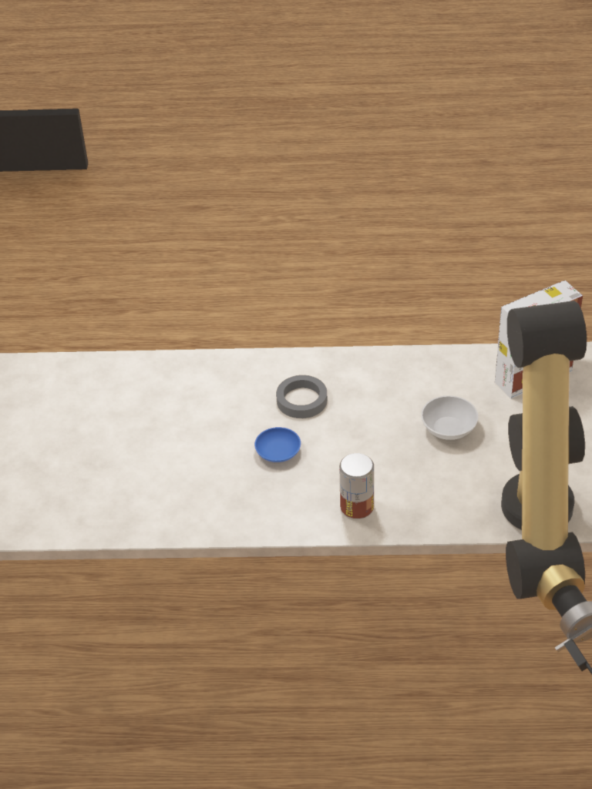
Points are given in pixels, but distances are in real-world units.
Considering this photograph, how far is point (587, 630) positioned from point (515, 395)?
667 millimetres

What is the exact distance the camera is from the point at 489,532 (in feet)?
8.347

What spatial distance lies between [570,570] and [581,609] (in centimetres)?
8.5

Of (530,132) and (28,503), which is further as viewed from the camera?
(530,132)

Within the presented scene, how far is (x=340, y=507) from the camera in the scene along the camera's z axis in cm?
259.3

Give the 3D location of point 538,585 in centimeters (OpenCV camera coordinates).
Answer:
(42.1, 33.1, 232.7)

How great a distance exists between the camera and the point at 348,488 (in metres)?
2.519

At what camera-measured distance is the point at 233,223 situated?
4.311m

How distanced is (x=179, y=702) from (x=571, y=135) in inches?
100.16

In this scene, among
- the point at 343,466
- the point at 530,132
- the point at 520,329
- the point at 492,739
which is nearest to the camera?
the point at 520,329

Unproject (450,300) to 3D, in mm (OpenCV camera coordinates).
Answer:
(462, -282, 3999)

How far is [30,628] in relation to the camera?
3.189 metres

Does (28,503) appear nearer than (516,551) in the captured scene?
No

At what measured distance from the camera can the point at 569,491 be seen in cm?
256.4

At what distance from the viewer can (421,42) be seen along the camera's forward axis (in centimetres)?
509.0

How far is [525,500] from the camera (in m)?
2.355

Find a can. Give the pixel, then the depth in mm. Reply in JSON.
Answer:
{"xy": [357, 485], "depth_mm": 2508}

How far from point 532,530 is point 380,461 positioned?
43.3 centimetres
